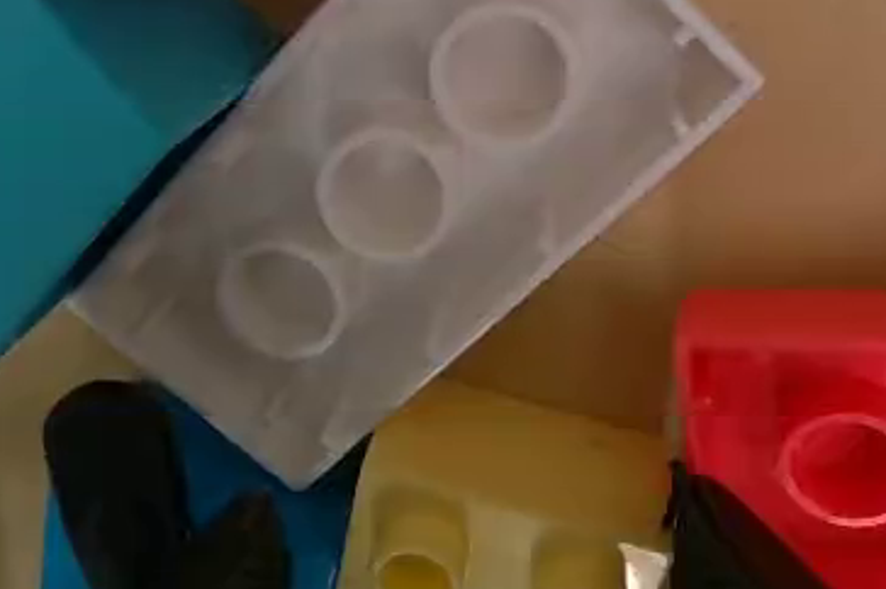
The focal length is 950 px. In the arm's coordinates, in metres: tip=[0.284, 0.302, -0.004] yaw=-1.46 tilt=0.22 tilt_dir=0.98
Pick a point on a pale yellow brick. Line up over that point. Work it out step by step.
Pale yellow brick: pixel (502, 487)
Where the gripper would land: (478, 536)
Offset right in the picture ≈ 0.002 m
Offset up in the picture ≈ 0.004 m
Picture right, in the arm's axes = (cos(yaw), sin(yaw)) = (cos(-1.46), sin(-1.46)) = (0.111, -0.994)
Picture up, in the arm's axes = (-sin(yaw), cos(yaw)) = (0.994, 0.111)
Move = offset right × picture right + offset up × picture up = 0.002 × (0.111, -0.994) + 0.004 × (0.994, 0.111) = (0.004, -0.002) m
Goal = tip + move = (0.284, 0.302) + (0.004, -0.002) = (0.288, 0.300) m
Length of the move = √(0.004² + (-0.002)²) = 0.004 m
Lined up already (within 0.02 m)? 0.004 < 0.02, so yes
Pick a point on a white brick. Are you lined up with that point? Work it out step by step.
White brick: pixel (417, 147)
Where the gripper would land: (478, 536)
Offset right in the picture ≈ -0.006 m
Offset up in the picture ≈ 0.039 m
Picture right, in the arm's axes = (cos(yaw), sin(yaw)) = (cos(-1.46), sin(-1.46)) = (0.111, -0.994)
Picture up, in the arm's axes = (-sin(yaw), cos(yaw)) = (0.994, 0.111)
Move = offset right × picture right + offset up × picture up = -0.006 × (0.111, -0.994) + 0.039 × (0.994, 0.111) = (0.038, 0.010) m
Goal = tip + move = (0.284, 0.302) + (0.038, 0.010) = (0.322, 0.312) m
Length of the move = √(0.038² + 0.010²) = 0.039 m
Lined up (within 0.02 m)? 0.039 ≥ 0.02, so no
